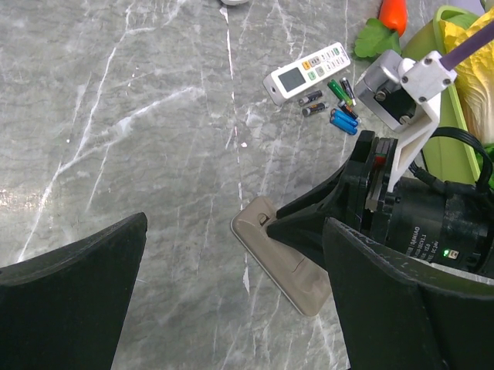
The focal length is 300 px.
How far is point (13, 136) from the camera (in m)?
0.223
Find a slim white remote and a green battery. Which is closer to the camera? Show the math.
Slim white remote: pixel (290, 80), depth ≈ 35.2 cm
Green battery: pixel (333, 85), depth ≈ 40.9 cm
Compare the depths: 35.2 < 40.9
Closer to the camera: slim white remote
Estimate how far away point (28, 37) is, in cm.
24.1
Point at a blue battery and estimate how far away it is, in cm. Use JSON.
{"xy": [336, 121], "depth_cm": 39.9}
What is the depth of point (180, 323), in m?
0.258
